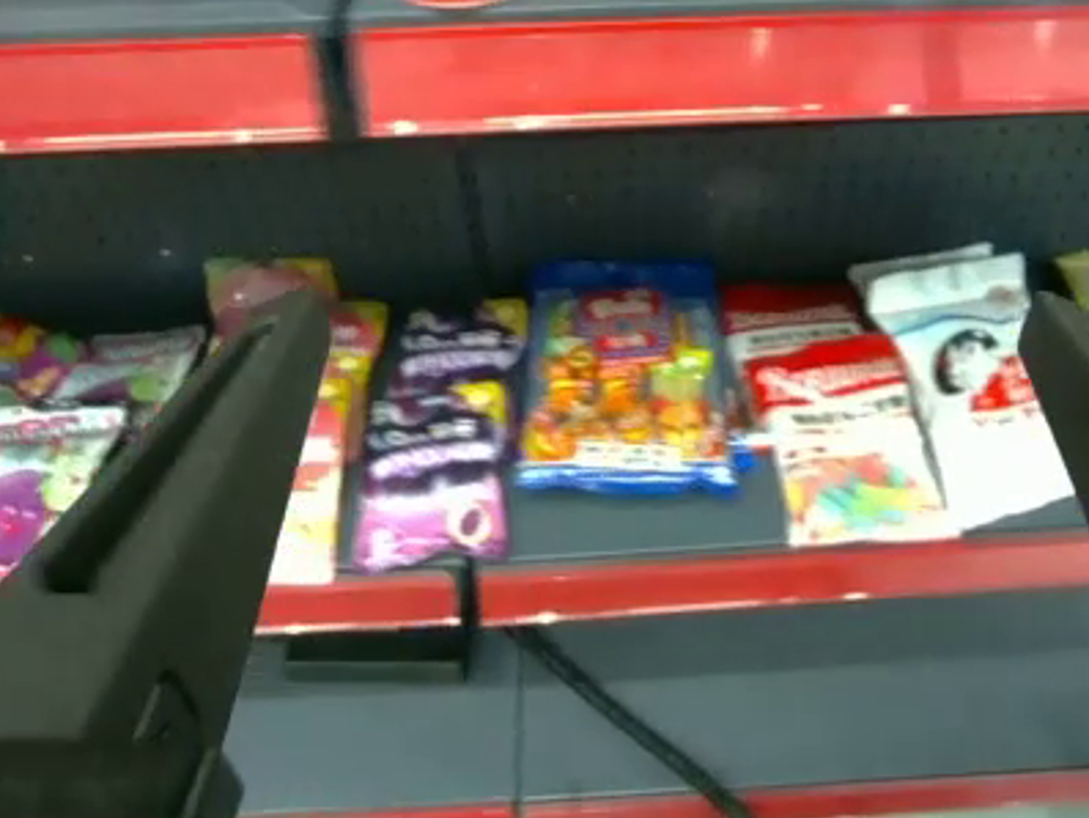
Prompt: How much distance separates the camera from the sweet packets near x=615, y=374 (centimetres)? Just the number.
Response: 70.2

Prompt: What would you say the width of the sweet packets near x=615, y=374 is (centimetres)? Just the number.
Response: 15.7

